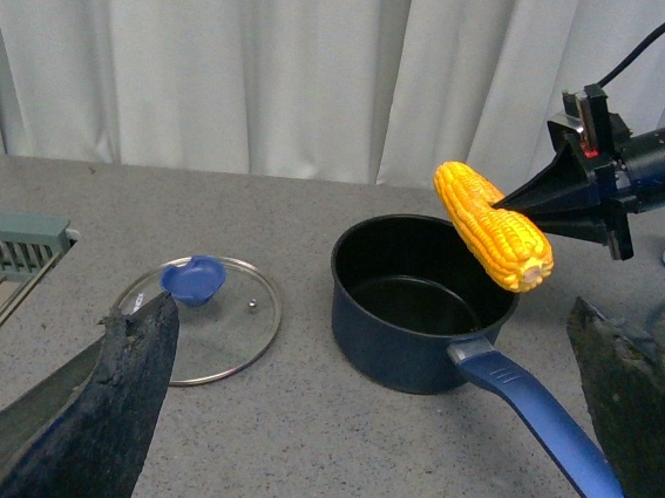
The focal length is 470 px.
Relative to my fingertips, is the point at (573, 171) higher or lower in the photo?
Higher
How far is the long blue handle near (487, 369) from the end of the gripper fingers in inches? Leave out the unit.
10.6
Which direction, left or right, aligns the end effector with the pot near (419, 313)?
right
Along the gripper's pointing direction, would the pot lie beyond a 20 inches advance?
No
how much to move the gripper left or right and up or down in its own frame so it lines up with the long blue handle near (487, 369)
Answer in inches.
4.1 right; 7.5 down
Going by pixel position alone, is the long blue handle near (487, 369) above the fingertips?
No
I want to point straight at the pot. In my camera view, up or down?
down
